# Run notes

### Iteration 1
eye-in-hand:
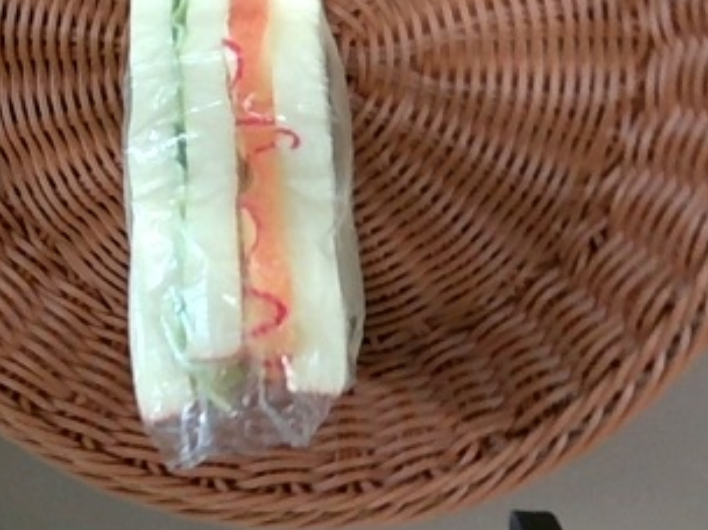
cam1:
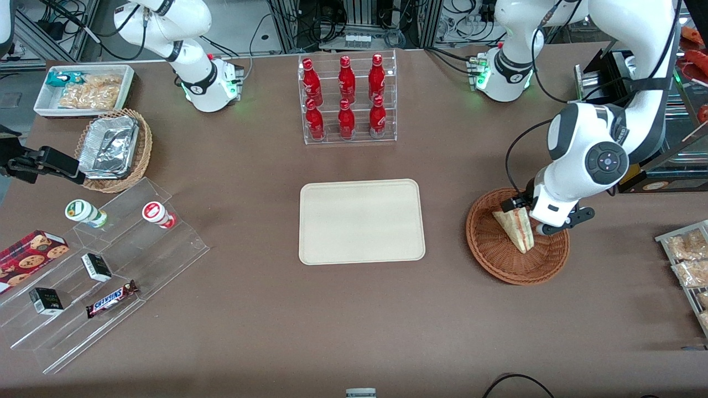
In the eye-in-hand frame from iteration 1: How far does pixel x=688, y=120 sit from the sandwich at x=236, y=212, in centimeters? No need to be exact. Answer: roughly 14 cm
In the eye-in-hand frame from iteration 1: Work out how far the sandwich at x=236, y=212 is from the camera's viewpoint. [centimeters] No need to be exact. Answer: Estimated at 21 cm.

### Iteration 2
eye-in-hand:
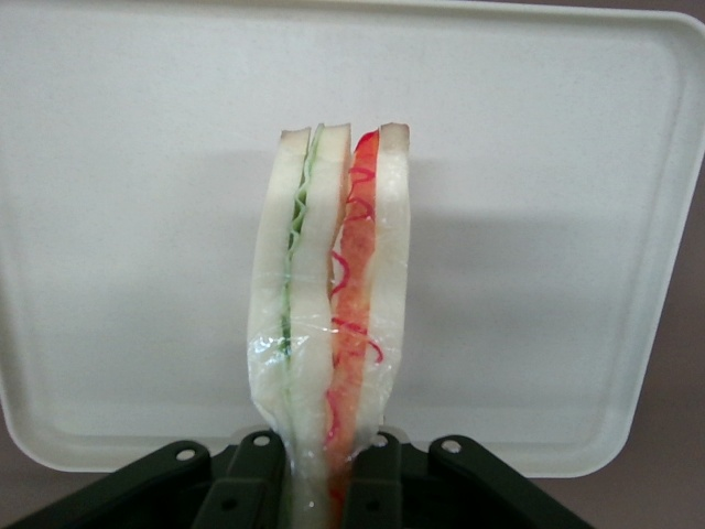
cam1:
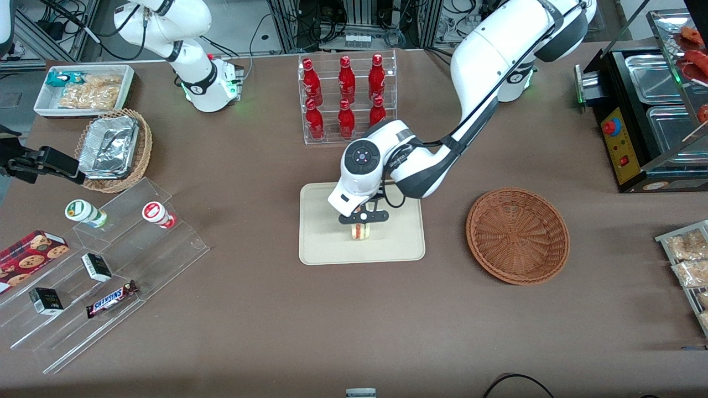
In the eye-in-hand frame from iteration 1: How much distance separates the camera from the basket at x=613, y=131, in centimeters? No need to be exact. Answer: Roughly 29 cm from the viewpoint.
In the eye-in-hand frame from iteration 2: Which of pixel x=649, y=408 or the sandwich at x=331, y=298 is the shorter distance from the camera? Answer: It looks like the sandwich at x=331, y=298 is nearer.
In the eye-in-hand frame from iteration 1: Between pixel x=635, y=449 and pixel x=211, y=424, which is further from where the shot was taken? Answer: Pixel x=635, y=449 is the more distant one.
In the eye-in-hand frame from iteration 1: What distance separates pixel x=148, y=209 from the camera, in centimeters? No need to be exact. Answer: 21 cm.
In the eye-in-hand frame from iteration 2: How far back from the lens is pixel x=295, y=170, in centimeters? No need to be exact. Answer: 13 cm from the camera.
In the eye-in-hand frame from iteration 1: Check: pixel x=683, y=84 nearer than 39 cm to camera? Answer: yep
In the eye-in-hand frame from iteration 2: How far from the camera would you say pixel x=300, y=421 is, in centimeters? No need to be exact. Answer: Depth: 11 cm.
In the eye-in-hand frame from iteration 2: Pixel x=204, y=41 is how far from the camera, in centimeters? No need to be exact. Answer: I'd say 20 cm.
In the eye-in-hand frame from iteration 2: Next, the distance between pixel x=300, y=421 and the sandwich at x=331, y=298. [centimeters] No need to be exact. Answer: Around 3 cm.
